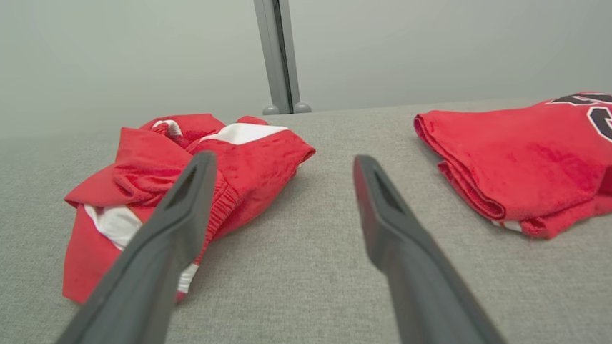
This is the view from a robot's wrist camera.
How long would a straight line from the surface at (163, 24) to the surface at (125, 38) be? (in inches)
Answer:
It's about 3.8 inches.
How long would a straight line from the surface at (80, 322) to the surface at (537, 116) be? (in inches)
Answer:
It's about 14.7 inches.
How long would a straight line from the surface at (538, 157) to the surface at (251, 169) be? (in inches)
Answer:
It's about 9.1 inches.
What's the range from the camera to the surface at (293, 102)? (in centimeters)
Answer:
Roughly 76.9 centimeters from the viewpoint.
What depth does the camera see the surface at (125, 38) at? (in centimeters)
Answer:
Maybe 69.9 centimeters.
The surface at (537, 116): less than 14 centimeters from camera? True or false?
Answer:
false
